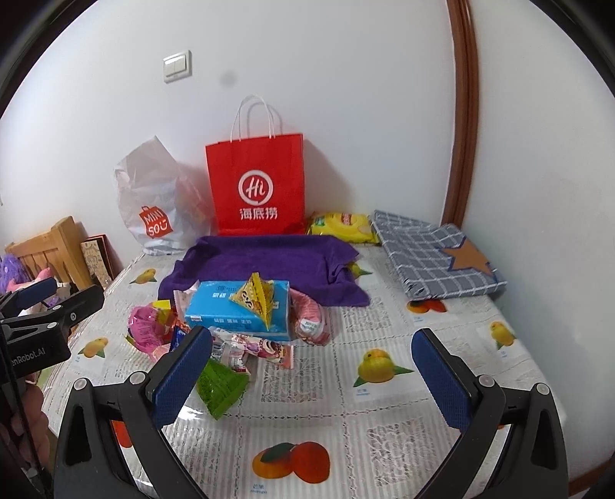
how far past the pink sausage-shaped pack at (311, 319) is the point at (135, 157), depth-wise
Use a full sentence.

Measured from the camera, the point at (135, 157) sits behind the pink sausage-shaped pack at (311, 319) by 65 mm.

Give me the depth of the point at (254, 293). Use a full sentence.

The distance from the camera to the point at (254, 293) is 277 mm.

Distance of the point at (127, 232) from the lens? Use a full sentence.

Relative to the camera, the point at (127, 232) sits at a depth of 677 mm.

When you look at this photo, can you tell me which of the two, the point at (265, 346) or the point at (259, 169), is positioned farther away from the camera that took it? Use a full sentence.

In terms of distance to the camera, between the point at (265, 346) and the point at (259, 169) the larger belongs to the point at (259, 169).

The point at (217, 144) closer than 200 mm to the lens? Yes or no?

no

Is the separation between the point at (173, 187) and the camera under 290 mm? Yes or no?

no

